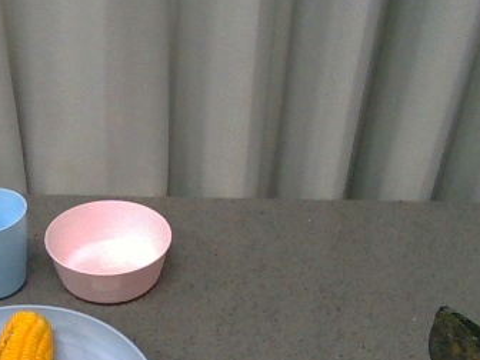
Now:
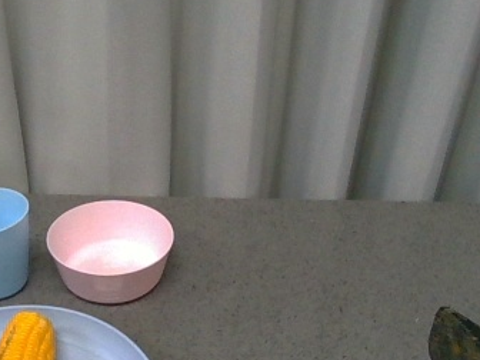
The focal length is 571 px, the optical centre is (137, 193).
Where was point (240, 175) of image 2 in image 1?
[238, 174]
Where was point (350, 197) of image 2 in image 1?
[348, 197]
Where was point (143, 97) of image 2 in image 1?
[141, 98]
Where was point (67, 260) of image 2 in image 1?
[65, 260]
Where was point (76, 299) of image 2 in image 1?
[74, 299]
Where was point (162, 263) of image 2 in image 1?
[159, 263]
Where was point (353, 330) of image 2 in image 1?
[350, 329]
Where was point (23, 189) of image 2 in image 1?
[21, 189]
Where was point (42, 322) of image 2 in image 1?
[40, 321]
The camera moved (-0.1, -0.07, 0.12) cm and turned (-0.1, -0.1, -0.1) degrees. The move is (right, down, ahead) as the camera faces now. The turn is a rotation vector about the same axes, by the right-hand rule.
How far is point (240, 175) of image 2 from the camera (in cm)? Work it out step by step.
In image 1: (238, 174)
Lens distortion: small
With the camera's turn undone = (238, 174) rotated by (0.1, 0.1, 0.1) degrees = (239, 173)
Disparity in y = 173 - 175 = -2 px, too small to triangulate
Estimated depth ≈ 67.6 cm
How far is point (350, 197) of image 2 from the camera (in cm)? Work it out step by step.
In image 1: (348, 197)
Lens distortion: small
With the camera's turn undone = (348, 197) rotated by (0.1, 0.1, 0.1) degrees = (349, 196)
Disparity in x = 349 - 350 = -1 px, too small to triangulate
Estimated depth ≈ 71.1 cm
